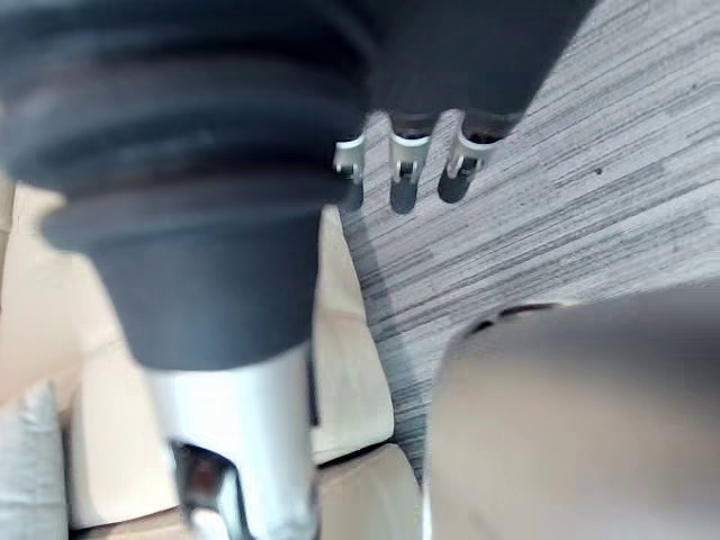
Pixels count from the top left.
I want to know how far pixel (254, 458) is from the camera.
approximately 0.063 m
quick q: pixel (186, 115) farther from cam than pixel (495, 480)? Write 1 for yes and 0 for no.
0
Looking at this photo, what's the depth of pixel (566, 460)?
approximately 0.074 m
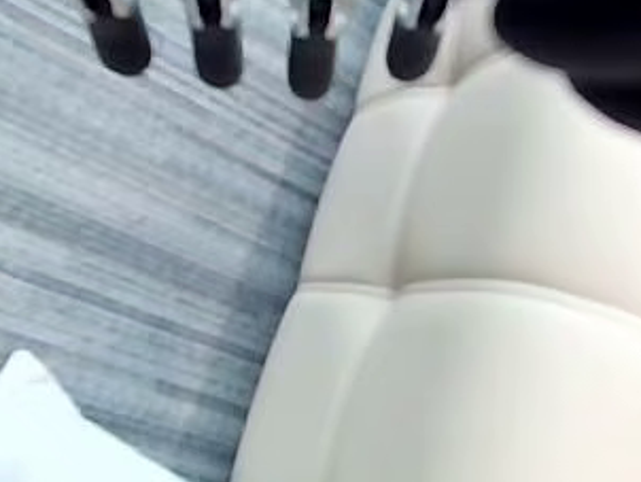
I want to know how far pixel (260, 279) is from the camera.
approximately 0.637 m
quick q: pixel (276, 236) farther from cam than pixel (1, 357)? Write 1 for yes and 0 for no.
1
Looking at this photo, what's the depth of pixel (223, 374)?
approximately 0.618 m
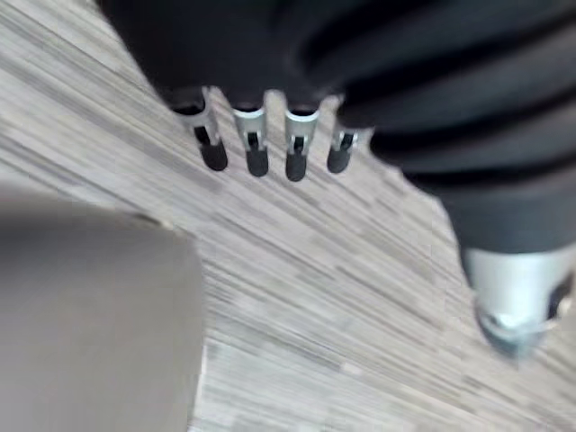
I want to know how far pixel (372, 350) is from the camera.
approximately 0.729 m
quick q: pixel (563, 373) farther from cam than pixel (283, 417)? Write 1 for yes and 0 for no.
1
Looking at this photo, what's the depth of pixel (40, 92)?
approximately 0.470 m
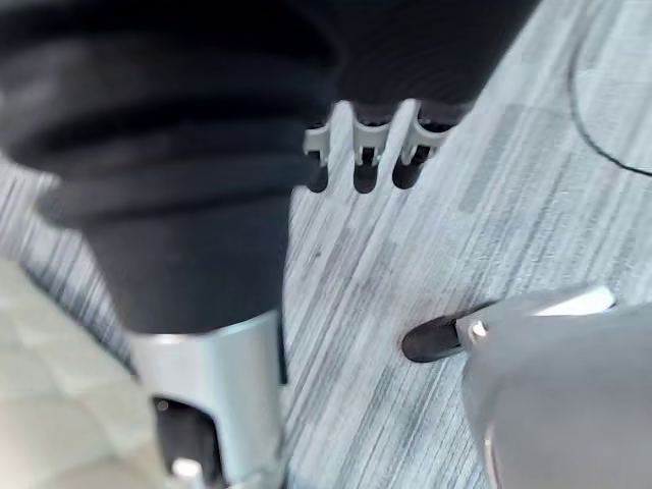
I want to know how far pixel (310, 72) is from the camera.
approximately 0.046 m
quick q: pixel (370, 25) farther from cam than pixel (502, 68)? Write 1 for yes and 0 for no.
0
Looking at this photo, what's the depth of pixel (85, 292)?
approximately 0.962 m
